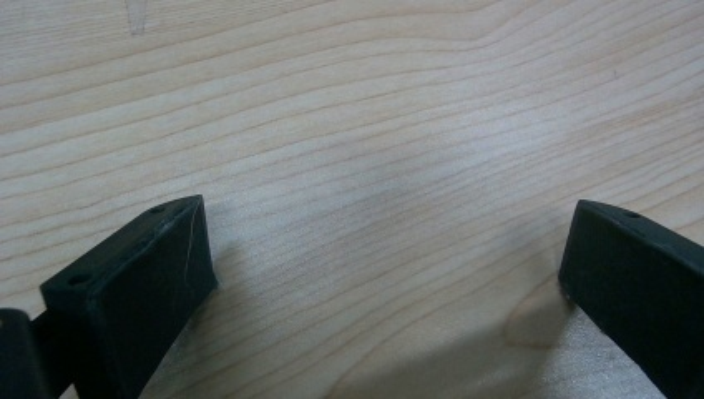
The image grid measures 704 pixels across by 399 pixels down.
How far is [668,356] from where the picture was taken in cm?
6.1

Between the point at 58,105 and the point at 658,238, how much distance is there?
0.169 metres

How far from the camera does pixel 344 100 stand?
12.1 cm

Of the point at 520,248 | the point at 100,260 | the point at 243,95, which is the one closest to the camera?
the point at 100,260

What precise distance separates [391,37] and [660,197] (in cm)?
10.1

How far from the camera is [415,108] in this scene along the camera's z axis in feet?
0.393

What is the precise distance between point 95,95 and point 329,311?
0.108 metres

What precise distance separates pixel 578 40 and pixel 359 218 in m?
0.108

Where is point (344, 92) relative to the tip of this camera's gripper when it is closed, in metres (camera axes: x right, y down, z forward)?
(-0.012, -0.044, 0.009)

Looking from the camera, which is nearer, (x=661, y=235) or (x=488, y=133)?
(x=661, y=235)

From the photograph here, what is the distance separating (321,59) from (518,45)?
0.238 feet

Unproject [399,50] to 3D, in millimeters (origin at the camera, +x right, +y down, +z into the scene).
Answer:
(17, -54, 130)

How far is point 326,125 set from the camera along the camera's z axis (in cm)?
11.7

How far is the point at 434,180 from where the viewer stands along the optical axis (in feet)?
0.359

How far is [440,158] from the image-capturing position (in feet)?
0.369

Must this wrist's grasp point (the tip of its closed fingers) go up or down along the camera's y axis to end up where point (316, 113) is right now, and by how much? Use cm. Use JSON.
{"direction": "up", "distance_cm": 3.6}

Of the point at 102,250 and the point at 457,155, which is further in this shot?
the point at 457,155

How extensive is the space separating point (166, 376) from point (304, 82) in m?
0.096

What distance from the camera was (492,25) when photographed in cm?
13.5

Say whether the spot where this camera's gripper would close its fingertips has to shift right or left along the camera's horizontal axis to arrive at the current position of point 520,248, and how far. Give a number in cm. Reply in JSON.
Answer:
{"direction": "right", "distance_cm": 3.8}

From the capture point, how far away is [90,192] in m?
0.108

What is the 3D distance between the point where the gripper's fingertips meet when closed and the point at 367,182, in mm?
14

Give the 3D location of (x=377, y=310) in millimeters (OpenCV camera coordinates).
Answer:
(7, 29, 95)

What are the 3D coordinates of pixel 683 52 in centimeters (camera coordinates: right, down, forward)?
(12.0, -5.3, 13.0)

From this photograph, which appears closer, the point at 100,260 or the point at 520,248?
the point at 100,260

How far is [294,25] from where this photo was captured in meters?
0.136

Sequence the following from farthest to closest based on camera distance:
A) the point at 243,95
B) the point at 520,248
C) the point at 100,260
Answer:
the point at 243,95, the point at 520,248, the point at 100,260
